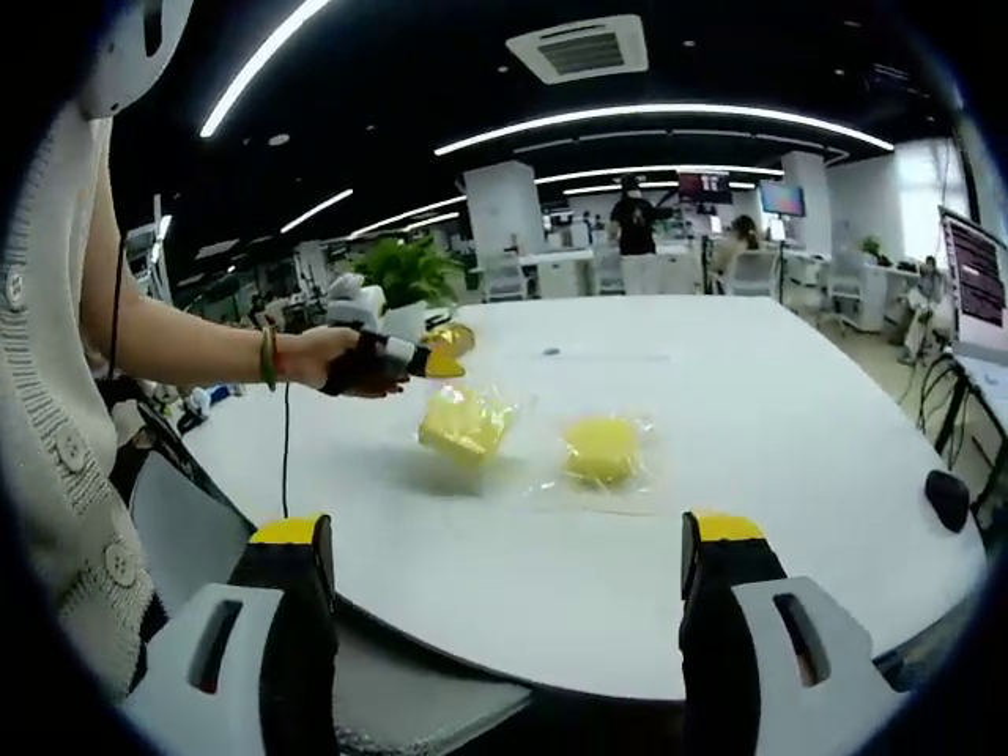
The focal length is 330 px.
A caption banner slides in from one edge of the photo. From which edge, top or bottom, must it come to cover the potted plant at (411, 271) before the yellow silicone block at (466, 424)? top
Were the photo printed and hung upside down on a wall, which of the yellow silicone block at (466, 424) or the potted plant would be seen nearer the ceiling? the yellow silicone block
